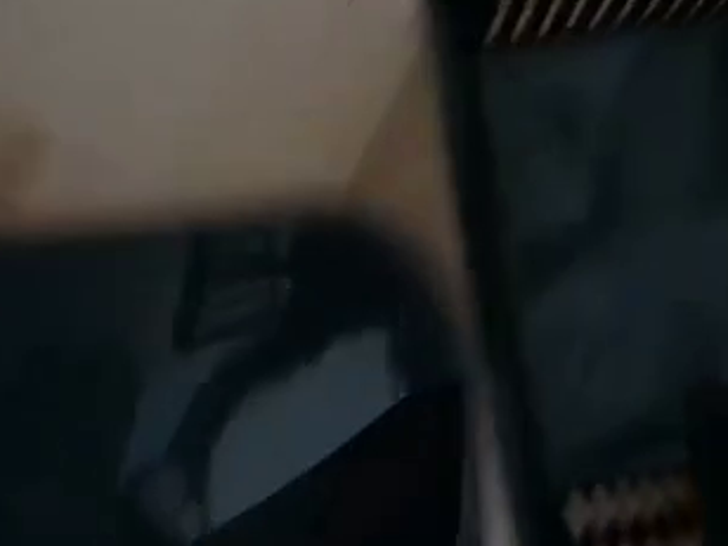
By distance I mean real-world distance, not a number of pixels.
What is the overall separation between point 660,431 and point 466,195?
91 mm

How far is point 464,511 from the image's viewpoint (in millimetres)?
217

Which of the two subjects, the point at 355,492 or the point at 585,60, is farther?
the point at 585,60

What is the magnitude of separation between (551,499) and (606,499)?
1.6 cm

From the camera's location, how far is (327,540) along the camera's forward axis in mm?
63

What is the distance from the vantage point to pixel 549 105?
0.199m

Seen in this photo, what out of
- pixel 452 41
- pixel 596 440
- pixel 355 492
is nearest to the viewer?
pixel 355 492

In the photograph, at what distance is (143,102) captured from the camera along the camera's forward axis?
0.199m

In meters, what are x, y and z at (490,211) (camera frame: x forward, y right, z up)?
(0.203, 0.034, 0.016)

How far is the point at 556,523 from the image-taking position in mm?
216

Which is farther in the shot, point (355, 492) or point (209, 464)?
point (209, 464)

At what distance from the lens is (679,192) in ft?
0.664

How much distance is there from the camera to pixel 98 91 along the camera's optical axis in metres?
0.198

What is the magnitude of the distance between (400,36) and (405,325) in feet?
0.245

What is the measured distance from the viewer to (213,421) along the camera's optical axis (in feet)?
0.693

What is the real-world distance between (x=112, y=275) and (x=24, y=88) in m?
0.047

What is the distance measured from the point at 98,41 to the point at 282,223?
0.059 metres

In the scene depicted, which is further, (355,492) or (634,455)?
(634,455)

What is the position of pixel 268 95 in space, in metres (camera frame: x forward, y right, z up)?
(0.198, -0.022, 0.044)

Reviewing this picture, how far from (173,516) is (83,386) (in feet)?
0.136

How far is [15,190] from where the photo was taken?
0.201 m

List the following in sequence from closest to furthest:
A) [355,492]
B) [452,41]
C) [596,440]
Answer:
[355,492] < [452,41] < [596,440]

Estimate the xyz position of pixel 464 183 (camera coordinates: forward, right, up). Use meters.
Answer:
(0.202, 0.027, 0.024)
